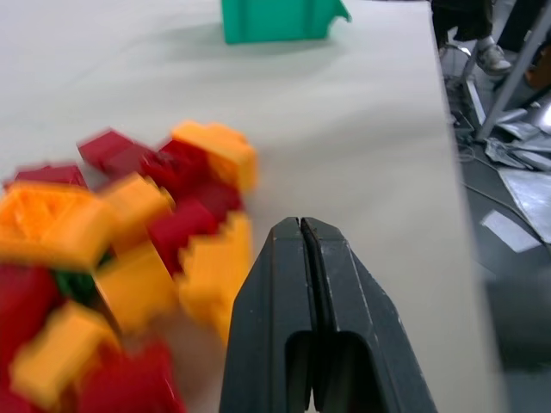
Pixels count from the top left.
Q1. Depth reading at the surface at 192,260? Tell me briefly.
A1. It's roughly 15.2 cm from the lens.

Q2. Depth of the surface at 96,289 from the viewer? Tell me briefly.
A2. About 16.2 cm from the camera.

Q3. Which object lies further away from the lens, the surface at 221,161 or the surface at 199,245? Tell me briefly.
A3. The surface at 221,161 is the more distant one.

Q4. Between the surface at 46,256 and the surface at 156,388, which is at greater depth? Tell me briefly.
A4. That would be the surface at 46,256.

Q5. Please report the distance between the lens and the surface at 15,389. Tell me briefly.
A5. 12.2 cm or so.

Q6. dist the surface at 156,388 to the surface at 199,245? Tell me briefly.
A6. 6.0 cm

